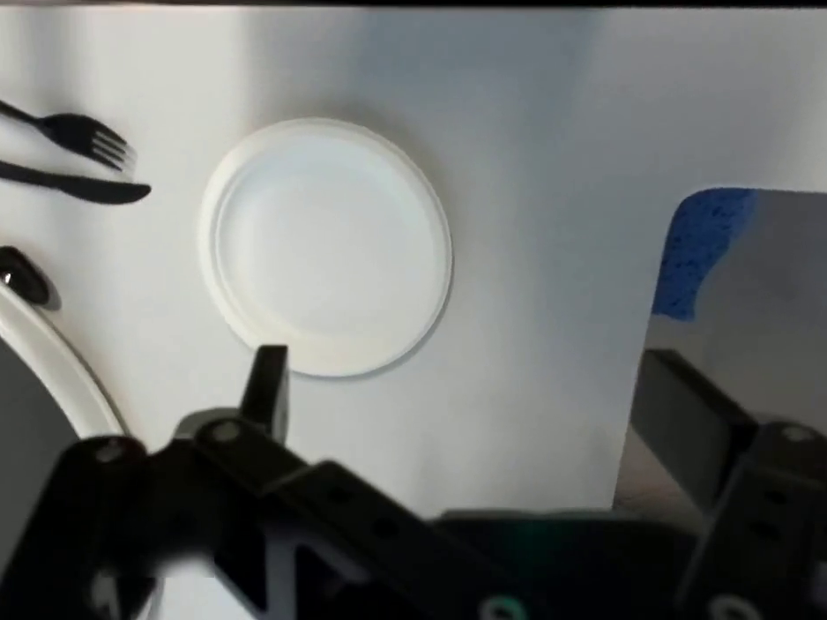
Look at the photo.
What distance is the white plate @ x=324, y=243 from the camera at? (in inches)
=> The camera is 14.9 in from the white plate @ x=324, y=243.
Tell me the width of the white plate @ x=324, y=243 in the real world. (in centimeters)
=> 14.8 cm, roughly.
